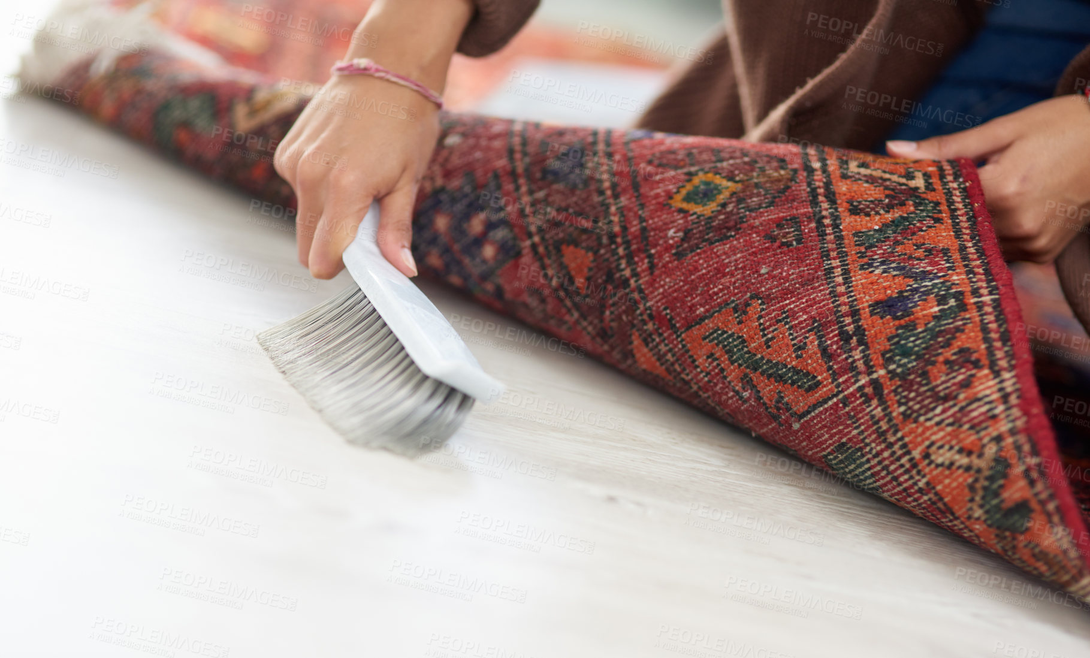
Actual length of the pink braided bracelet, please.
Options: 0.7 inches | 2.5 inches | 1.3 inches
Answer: 2.5 inches
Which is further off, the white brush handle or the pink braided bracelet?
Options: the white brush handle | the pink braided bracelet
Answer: the pink braided bracelet
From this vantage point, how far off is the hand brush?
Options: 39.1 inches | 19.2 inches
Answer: 19.2 inches
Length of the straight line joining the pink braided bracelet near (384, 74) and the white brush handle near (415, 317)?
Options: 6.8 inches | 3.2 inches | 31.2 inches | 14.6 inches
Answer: 6.8 inches
